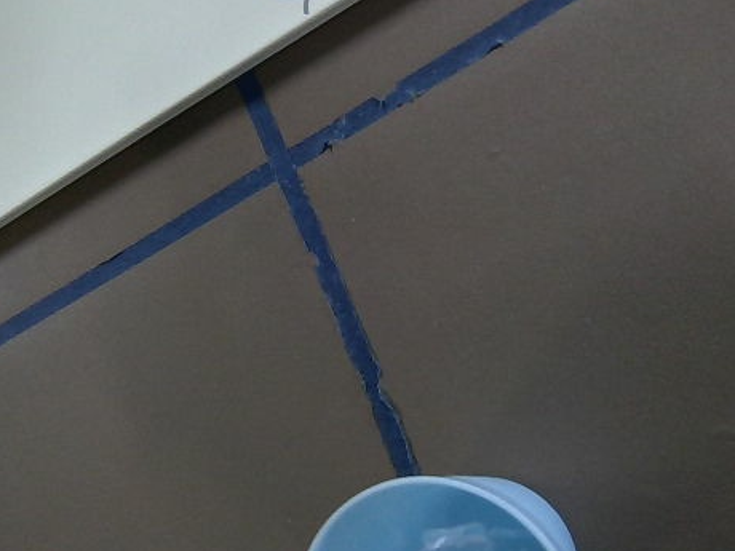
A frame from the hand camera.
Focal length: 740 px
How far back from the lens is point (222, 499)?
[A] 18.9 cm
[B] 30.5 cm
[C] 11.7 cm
B
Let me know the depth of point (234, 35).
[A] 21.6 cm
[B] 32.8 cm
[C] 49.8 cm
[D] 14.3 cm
B
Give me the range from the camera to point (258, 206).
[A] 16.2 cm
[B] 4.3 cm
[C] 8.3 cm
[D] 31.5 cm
D
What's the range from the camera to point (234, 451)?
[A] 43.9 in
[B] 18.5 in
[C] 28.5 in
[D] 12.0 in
D
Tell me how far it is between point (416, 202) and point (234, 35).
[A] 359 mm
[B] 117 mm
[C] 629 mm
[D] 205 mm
B
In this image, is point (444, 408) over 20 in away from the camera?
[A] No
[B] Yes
A
